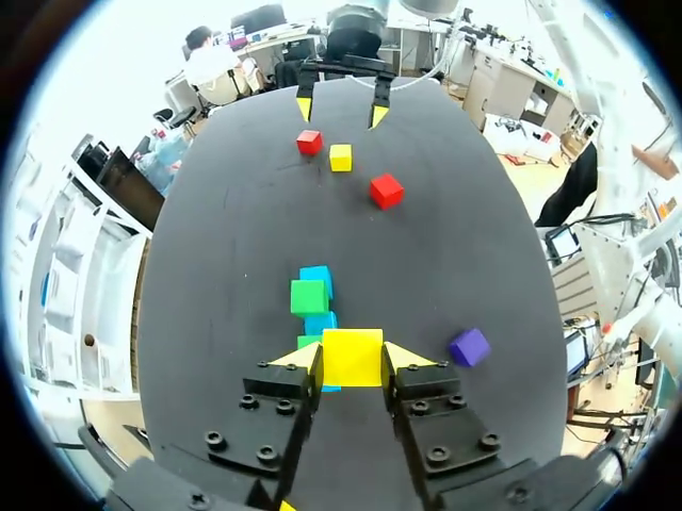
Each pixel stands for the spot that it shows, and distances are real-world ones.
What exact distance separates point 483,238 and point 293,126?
407 millimetres

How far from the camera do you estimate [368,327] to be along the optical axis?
0.786 ft

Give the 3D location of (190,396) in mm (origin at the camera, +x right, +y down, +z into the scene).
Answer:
(-223, 188, 206)

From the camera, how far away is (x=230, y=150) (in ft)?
1.24

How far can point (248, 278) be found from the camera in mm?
268

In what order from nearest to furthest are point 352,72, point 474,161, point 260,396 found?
point 260,396, point 352,72, point 474,161

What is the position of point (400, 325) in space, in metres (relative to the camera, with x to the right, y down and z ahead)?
(0.054, 0.072, 0.239)

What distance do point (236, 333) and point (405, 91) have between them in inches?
24.61

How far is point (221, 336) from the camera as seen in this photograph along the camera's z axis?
240mm

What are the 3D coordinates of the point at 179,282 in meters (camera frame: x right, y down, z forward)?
(-0.266, 0.034, 0.271)

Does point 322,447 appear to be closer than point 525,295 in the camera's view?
Yes

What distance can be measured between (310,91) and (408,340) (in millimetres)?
339

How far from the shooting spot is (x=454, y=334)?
0.23 metres

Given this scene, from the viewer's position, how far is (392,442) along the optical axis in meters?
0.19

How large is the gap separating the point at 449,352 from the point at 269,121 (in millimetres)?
541

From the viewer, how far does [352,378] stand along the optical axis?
0.10m

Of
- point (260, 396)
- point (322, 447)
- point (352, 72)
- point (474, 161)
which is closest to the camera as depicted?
point (260, 396)

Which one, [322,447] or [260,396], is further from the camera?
[322,447]

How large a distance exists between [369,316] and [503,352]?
17.9 cm

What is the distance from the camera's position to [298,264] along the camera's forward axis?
0.894 ft

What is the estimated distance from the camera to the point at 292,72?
1.47m

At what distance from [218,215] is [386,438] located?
38.9 cm

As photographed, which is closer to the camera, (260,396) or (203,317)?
(260,396)
